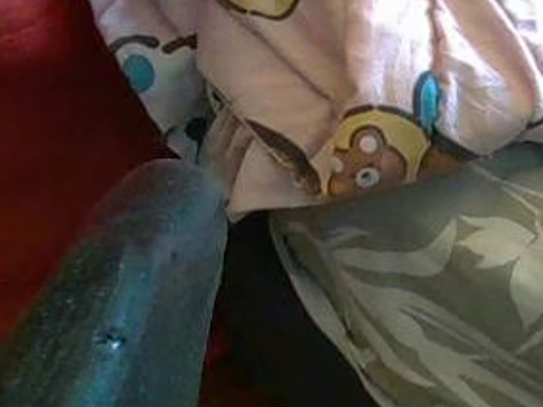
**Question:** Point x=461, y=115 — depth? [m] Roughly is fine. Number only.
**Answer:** 0.41

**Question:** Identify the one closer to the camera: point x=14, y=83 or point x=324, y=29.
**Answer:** point x=324, y=29

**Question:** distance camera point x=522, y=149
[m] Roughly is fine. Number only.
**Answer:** 0.45

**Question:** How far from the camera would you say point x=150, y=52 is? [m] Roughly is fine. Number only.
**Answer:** 0.51

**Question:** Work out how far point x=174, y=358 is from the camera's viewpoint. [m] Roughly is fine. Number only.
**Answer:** 0.08

